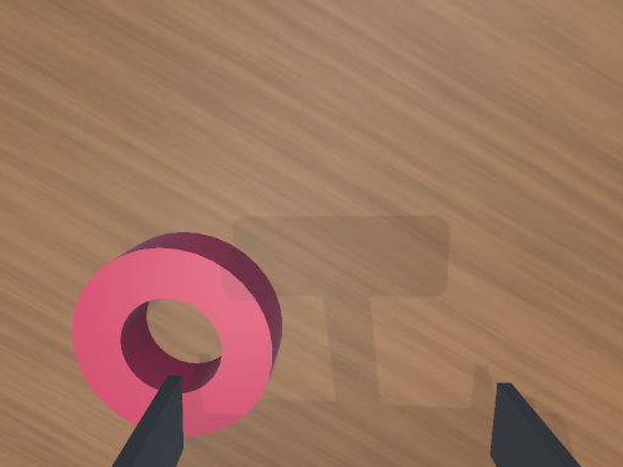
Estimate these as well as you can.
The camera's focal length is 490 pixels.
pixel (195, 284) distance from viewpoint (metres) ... 0.145
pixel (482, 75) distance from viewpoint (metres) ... 0.141
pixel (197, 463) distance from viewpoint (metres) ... 0.184
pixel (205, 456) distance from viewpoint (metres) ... 0.183
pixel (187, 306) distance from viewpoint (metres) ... 0.168
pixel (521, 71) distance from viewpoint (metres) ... 0.139
